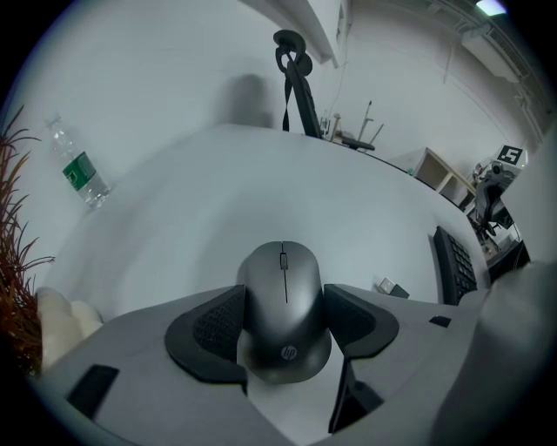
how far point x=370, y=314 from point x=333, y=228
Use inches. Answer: 4.5
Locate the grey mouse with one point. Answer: x=285, y=295
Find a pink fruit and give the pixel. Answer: Not visible.
